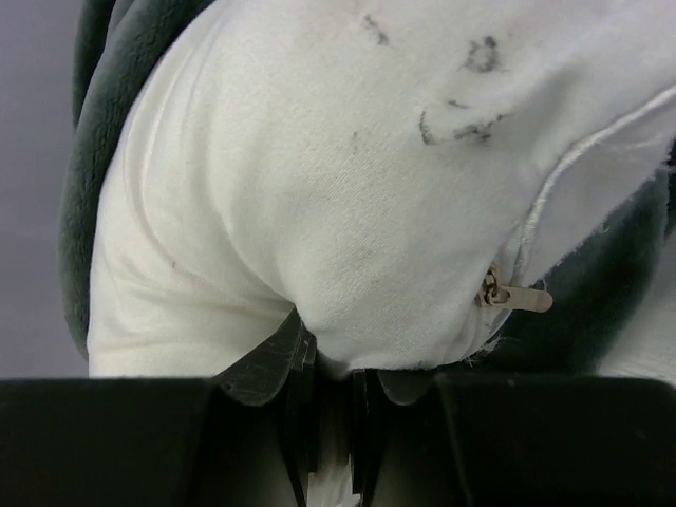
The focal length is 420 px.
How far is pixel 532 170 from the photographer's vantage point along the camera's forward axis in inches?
3.45

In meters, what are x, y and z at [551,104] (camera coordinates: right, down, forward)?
(0.044, -0.030, 0.085)

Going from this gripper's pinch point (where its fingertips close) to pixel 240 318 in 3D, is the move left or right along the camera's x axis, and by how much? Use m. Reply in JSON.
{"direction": "left", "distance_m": 0.028}

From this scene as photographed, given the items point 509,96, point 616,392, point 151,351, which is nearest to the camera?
point 616,392

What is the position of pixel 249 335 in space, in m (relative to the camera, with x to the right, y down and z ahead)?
(-0.028, 0.027, 0.136)

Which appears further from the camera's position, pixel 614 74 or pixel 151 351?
pixel 151 351

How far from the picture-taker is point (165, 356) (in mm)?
138

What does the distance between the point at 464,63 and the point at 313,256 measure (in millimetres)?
52

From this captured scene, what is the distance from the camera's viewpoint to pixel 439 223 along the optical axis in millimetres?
89

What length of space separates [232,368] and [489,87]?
0.251 ft

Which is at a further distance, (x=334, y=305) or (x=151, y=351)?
(x=151, y=351)

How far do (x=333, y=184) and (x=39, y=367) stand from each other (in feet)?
2.102

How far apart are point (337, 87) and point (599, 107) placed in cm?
5.5

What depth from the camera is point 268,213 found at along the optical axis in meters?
0.103

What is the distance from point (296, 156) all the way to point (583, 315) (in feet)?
0.573

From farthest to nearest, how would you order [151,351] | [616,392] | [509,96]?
[151,351]
[509,96]
[616,392]

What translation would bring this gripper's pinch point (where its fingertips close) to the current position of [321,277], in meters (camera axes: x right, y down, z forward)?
(0.000, -0.013, -0.053)

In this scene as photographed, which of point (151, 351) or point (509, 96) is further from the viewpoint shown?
point (151, 351)

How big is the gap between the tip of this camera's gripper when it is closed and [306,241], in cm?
5.5

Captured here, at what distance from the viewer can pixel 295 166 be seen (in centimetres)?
9.5

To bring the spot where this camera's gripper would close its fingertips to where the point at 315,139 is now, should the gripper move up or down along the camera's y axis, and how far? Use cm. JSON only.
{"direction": "up", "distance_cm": 4.4}

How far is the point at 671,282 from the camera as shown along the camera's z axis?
0.665 ft

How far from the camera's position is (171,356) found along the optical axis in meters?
0.137

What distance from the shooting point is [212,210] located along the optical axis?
115 mm

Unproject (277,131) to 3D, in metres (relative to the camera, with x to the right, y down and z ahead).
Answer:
(-0.013, -0.028, 0.096)

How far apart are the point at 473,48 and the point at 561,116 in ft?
0.077

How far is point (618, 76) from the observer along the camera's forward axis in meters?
0.085
